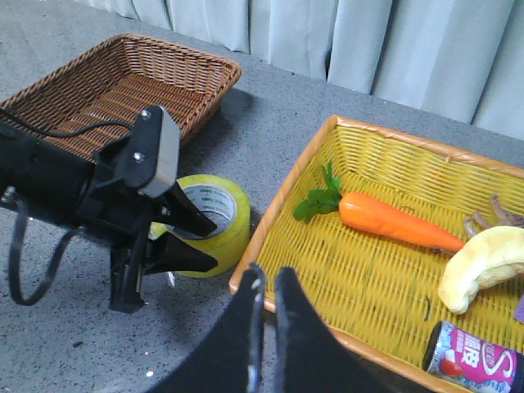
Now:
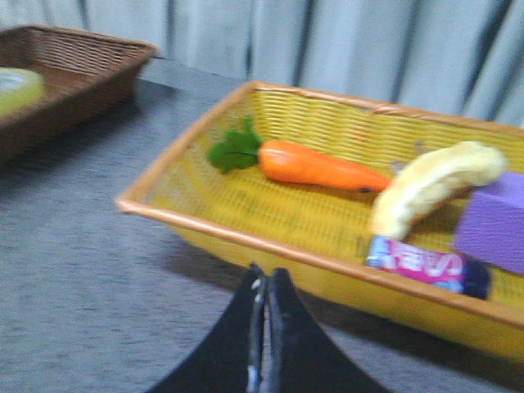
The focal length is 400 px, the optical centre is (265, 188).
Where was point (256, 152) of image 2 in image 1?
[337, 203]
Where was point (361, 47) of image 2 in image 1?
[447, 63]
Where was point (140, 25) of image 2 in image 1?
[221, 21]
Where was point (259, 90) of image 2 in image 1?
[339, 126]
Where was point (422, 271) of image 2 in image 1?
[481, 368]
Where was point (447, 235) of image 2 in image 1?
[510, 299]
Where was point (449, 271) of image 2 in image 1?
[501, 371]
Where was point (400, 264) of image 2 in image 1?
[462, 359]
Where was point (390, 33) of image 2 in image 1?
[480, 52]
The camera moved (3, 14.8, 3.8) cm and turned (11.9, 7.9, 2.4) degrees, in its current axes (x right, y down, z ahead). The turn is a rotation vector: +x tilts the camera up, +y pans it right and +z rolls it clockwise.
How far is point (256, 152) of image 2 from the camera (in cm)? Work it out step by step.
Match in image 1: (337, 203)
Lens distortion: small
With the camera's turn undone = (337, 203) rotated by (-11.9, -7.9, -2.4) degrees = (285, 285)
Shift in y = 285 - 152 = 133 px
Pixels from centre = 285 - 188 = 97 px
Depth = (focal length × move down - pixels from centre × move ahead) / shift = (400 × 14.8 - 97 × 3.8) / 133 = (5920 - 368.6) / 133 = 5551.4 / 133 = 41.7 cm
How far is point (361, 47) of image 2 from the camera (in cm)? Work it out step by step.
Match in image 1: (447, 63)
Lens distortion: small
With the camera's turn undone = (447, 63) rotated by (-11.9, -7.9, -2.4) degrees = (375, 148)
Shift in y = 148 - 47 = 101 px
Pixels from centre = 148 - 188 = -40 px
Depth = (focal length × move down - pixels from centre × move ahead) / shift = (400 × 14.8 - (-40) × 3.8) / 101 = (5920 - (-152)) / 101 = 6072 / 101 = 60.1 cm
